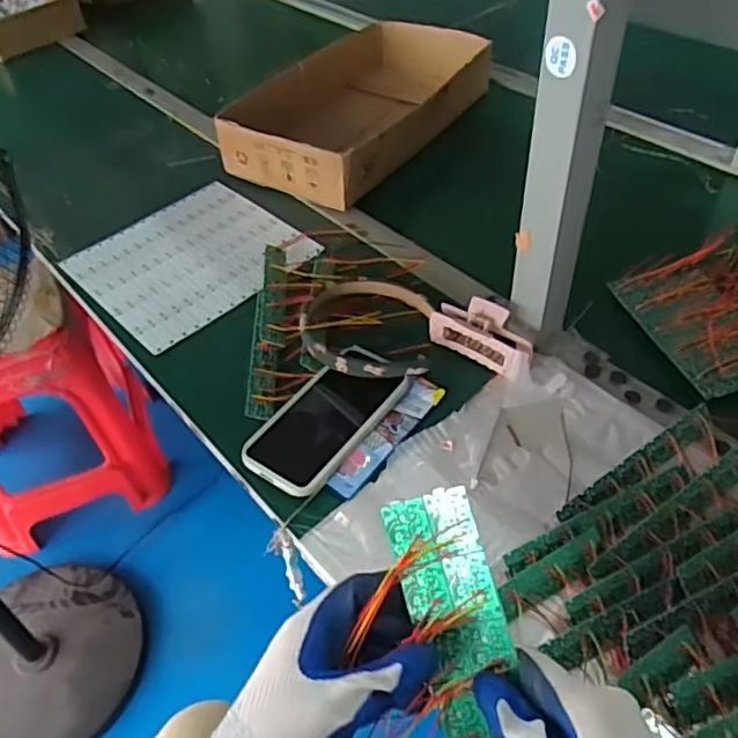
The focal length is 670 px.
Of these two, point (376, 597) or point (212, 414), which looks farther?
point (212, 414)

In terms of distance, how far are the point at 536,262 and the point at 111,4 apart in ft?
4.227

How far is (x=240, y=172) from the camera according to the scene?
906mm

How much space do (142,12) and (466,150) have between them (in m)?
0.912

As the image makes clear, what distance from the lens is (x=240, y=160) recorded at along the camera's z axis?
892 millimetres

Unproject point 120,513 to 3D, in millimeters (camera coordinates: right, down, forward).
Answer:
(-515, 299, 1388)

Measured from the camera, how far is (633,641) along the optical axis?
1.474ft

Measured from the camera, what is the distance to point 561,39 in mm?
469

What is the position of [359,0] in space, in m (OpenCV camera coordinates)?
(-0.038, -1.440, 2.613)

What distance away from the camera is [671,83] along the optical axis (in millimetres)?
1136

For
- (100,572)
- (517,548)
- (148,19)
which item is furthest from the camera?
(148,19)

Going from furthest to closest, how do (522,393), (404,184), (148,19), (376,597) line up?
1. (148,19)
2. (404,184)
3. (522,393)
4. (376,597)

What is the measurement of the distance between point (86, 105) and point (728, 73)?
41.75 inches

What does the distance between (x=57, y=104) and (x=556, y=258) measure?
3.248 ft

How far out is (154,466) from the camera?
142.8cm

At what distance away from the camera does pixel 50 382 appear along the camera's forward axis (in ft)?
3.815

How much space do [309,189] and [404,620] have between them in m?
0.612

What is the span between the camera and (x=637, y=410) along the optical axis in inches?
23.97

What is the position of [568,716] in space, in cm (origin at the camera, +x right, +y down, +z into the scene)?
(9.4, 16.3, 31.4)

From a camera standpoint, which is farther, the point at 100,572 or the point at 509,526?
the point at 100,572

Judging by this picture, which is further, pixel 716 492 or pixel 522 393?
pixel 522 393

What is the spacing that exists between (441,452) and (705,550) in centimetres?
21.7

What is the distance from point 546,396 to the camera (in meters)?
0.621
